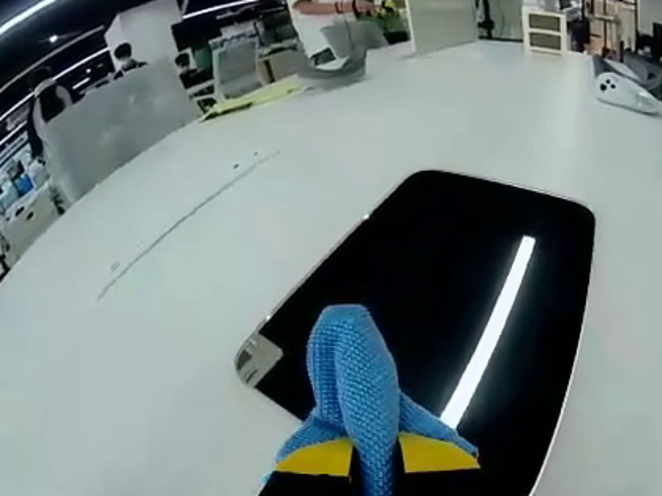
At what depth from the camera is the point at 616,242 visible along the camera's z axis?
0.565 ft

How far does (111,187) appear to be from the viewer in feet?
2.06

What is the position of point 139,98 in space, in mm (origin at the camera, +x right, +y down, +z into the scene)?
(-597, -476, 837)

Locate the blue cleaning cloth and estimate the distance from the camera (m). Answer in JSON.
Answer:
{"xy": [356, 387], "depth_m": 0.106}

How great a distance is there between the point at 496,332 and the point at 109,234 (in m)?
0.48

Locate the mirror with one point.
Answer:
(458, 293)

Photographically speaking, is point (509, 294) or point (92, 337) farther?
point (92, 337)

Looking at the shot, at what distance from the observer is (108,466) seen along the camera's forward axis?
5.37 inches

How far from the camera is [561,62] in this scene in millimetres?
769

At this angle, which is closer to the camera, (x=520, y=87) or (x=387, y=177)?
(x=387, y=177)

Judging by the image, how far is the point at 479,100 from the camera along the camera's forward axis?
453 mm

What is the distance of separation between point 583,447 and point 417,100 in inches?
20.43

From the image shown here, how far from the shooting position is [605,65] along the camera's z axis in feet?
1.48

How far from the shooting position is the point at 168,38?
3.62 m

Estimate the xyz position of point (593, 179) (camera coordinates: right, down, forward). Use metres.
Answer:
(0.238, -0.074, 0.236)

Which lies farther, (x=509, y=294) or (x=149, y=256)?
(x=149, y=256)

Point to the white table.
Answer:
(79, 379)

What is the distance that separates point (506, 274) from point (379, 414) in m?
0.12

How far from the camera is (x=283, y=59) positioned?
4.13 meters

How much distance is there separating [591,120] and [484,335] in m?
0.43
